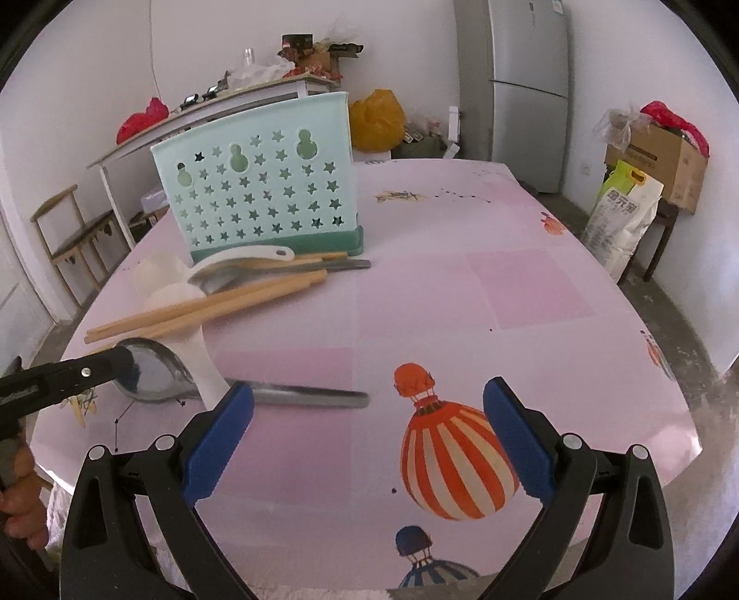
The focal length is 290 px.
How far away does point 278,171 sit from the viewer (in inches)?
8.11

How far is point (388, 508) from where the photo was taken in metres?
0.103

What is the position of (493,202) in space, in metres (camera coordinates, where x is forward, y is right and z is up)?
(0.341, 0.173, 0.138)

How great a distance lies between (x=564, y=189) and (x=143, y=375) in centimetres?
234.1

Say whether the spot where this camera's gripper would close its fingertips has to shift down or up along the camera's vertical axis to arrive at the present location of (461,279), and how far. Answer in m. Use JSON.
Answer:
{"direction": "up", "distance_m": 0.056}

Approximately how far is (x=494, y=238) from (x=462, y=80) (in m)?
2.054

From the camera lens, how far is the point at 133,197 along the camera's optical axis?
146.3 cm

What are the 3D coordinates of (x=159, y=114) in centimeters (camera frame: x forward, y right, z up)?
(81.2, -94.7, 87.4)

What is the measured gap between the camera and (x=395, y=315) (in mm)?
198

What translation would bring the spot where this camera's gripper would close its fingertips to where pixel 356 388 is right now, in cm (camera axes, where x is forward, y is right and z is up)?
(2.6, -0.6, -1.1)

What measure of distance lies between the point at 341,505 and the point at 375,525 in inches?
0.73

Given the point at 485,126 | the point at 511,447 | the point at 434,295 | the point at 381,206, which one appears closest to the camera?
the point at 511,447

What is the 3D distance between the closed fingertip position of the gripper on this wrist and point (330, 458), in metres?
0.044

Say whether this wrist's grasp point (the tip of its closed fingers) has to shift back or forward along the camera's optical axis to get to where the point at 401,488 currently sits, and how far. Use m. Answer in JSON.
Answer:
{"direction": "back", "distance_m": 0.019}

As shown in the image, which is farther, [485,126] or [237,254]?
[485,126]

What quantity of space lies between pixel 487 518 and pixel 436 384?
0.081 m

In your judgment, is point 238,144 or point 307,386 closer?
point 307,386

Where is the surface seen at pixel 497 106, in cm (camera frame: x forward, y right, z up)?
(124.1, 78.2, 117.0)

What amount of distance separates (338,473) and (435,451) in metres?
0.048

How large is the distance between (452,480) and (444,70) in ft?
7.759

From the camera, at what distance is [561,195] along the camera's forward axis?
5.351 feet

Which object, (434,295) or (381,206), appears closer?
(434,295)

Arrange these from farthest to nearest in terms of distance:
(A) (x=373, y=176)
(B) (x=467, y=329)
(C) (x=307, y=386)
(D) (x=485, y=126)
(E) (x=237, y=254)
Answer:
(D) (x=485, y=126), (A) (x=373, y=176), (E) (x=237, y=254), (B) (x=467, y=329), (C) (x=307, y=386)

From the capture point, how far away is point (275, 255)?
0.239m

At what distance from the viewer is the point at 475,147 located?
1.644 m

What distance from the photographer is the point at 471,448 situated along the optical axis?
0.121 m

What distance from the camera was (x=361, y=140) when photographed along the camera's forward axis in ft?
4.980
